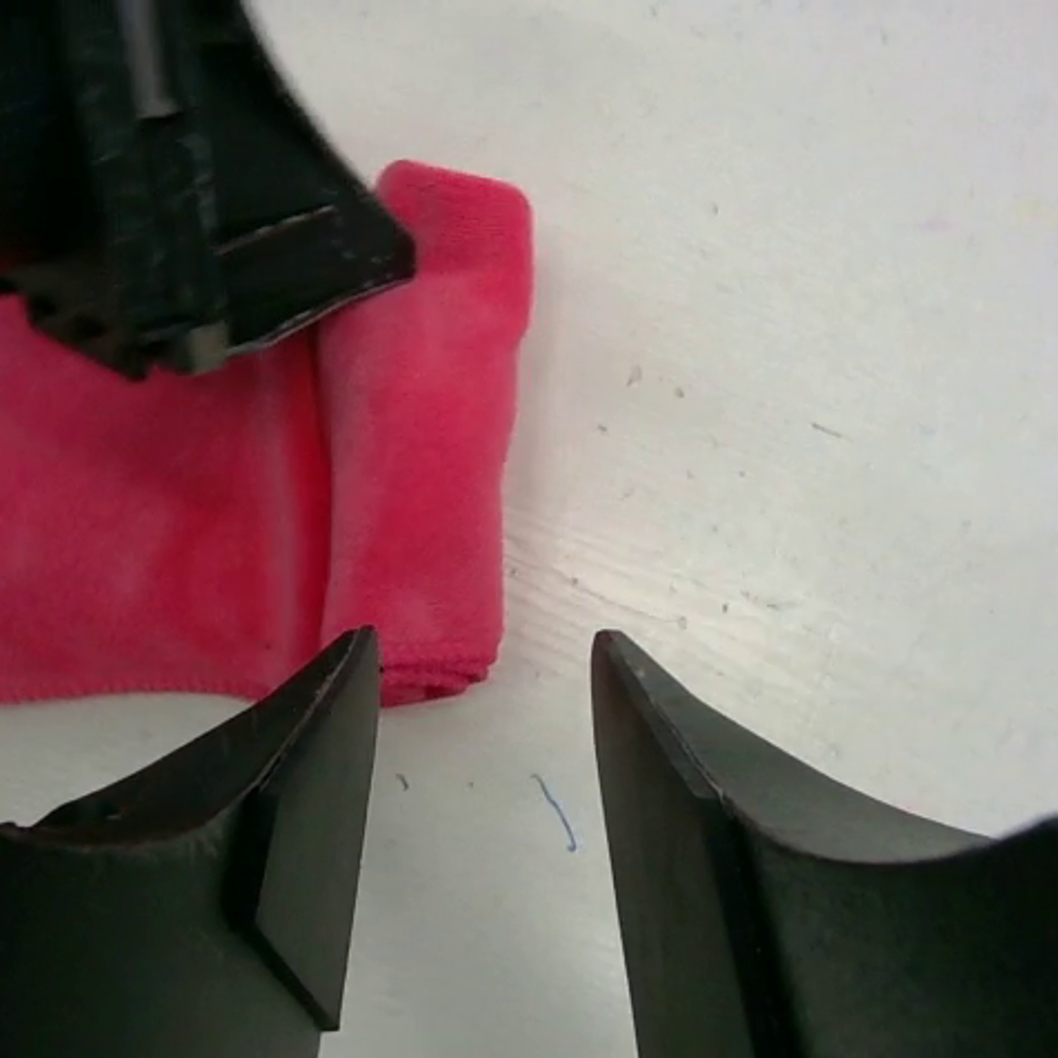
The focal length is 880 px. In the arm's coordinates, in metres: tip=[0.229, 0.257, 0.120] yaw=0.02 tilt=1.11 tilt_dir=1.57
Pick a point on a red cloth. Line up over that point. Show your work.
Red cloth: at (1, 521)
Spot straight below the gripper: (474, 687)
Gap right in the image ≈ -0.131 m
Gap up in the image ≈ 0.046 m
Image right, in the arm's axes = (cos(yaw), sin(yaw)) = (cos(0.02), sin(0.02)) = (1.000, 0.020)
Image up, in the arm's axes = (-sin(yaw), cos(yaw)) = (-0.020, 1.000)
Move = gap right × image right + gap up × image up = -0.131 × (1.000, 0.020) + 0.046 × (-0.020, 1.000) = (-0.132, 0.043) m
New position = tip + move = (0.229, 0.257) + (-0.132, 0.043) = (0.097, 0.300) m
Length of the move = √((-0.132)² + 0.043²) = 0.139 m
Lined up to begin with (within 0.02 m)? 0.139 ≥ 0.02, so no
